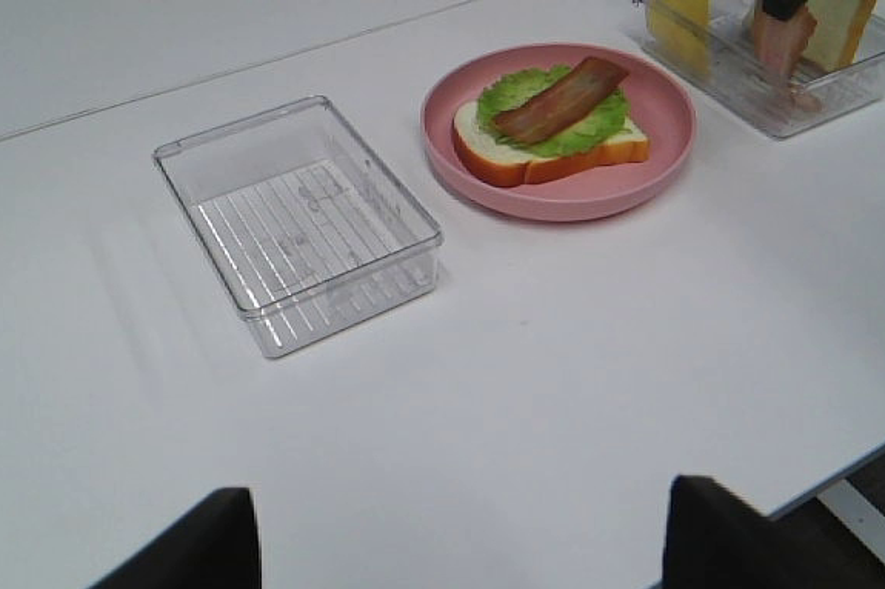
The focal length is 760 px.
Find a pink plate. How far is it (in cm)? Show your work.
Pixel: (604, 191)
Opposite edges: (424, 132), (694, 132)
Span in the image = 694 - 424 = 270 px
Physical span: about 20.5 cm
Distance from the camera = focal length * physical span / span in the image = 760 * 20.5 / 270 = 57.7 cm
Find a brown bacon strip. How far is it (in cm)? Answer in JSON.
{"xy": [559, 106], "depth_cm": 58.5}
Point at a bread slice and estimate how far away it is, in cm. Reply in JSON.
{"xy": [500, 165], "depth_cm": 55.7}
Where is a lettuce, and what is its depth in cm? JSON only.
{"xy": [514, 88], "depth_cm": 61.4}
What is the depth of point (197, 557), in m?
0.095
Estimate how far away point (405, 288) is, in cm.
49.1
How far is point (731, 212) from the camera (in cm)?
54.9
